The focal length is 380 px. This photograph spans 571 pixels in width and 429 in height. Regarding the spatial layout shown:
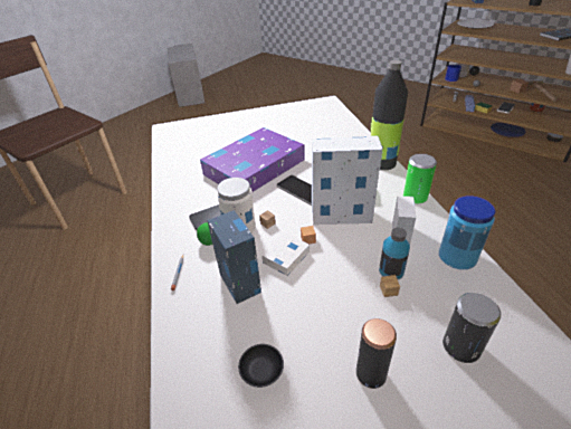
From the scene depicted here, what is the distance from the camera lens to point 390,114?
3.403ft

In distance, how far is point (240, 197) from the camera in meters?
0.875

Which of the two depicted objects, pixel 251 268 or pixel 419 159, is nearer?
pixel 251 268

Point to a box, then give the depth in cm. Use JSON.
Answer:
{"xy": [405, 216], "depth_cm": 85.8}

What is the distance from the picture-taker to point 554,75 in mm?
2106

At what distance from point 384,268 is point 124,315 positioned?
1.219 m

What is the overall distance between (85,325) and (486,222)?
5.029ft

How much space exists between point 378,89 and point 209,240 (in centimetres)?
60.6

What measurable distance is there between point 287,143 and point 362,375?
0.750 m

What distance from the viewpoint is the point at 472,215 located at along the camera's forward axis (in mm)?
758

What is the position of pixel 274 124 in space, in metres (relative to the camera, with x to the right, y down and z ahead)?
(-0.043, -0.340, 1.423)

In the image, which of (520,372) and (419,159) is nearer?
(520,372)

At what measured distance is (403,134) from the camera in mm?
2652

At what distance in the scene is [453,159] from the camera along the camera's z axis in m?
2.386

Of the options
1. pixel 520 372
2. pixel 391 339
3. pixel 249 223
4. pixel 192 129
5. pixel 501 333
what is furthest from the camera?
pixel 192 129

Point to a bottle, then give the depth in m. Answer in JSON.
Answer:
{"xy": [395, 254], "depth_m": 0.780}

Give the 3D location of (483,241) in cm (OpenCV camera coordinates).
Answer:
(40.9, 5.6, 79.1)

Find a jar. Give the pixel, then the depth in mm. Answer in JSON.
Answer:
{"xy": [237, 200], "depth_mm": 878}

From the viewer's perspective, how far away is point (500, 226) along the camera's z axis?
1.905 meters

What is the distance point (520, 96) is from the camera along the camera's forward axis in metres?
2.279
